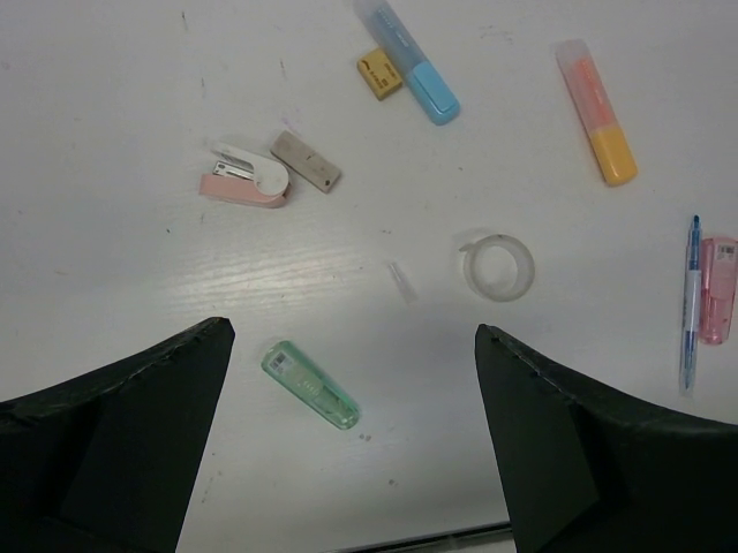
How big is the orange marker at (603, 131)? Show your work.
Actual size ≈ 12.2 cm
Endpoints: (568, 42), (624, 182)
Size in pixels = sqrt((624 - 568)^2 + (182 - 42)^2) = 151 px
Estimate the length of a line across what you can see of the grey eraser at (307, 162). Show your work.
Actual size ≈ 5.5 cm
Endpoints: (276, 139), (334, 183)
Size in pixels = sqrt((334 - 276)^2 + (183 - 139)^2) = 73 px
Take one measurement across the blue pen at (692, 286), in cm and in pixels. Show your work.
Actual size ≈ 14.3 cm
Endpoints: (687, 394), (696, 216)
Size in pixels = sqrt((696 - 687)^2 + (394 - 216)^2) = 178 px
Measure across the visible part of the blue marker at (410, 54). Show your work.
Actual size ≈ 2.3 cm
Endpoints: (396, 65), (420, 48)
Size in pixels = sqrt((420 - 396)^2 + (65 - 48)^2) = 29 px
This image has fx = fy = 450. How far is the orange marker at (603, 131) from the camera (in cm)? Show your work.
Depth = focal length * actual size / size in pixels = 450 * 12.2 / 151 = 36.4 cm
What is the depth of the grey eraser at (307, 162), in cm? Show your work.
Depth = focal length * actual size / size in pixels = 450 * 5.5 / 73 = 33.9 cm
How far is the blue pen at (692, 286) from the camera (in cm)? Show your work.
Depth = focal length * actual size / size in pixels = 450 * 14.3 / 178 = 36.2 cm
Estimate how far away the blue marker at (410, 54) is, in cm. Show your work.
Depth = focal length * actual size / size in pixels = 450 * 2.3 / 29 = 35.7 cm
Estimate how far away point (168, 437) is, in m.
0.106
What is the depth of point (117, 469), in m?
0.085
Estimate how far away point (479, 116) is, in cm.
35.8
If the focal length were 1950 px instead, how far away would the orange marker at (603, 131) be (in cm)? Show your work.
Depth = focal length * actual size / size in pixels = 1950 * 12.2 / 151 = 157.5 cm
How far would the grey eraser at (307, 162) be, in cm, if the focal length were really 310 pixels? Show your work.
Depth = focal length * actual size / size in pixels = 310 * 5.5 / 73 = 23.4 cm
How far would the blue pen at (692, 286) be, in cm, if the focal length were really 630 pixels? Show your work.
Depth = focal length * actual size / size in pixels = 630 * 14.3 / 178 = 50.6 cm
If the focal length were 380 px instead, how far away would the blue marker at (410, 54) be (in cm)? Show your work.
Depth = focal length * actual size / size in pixels = 380 * 2.3 / 29 = 30.1 cm
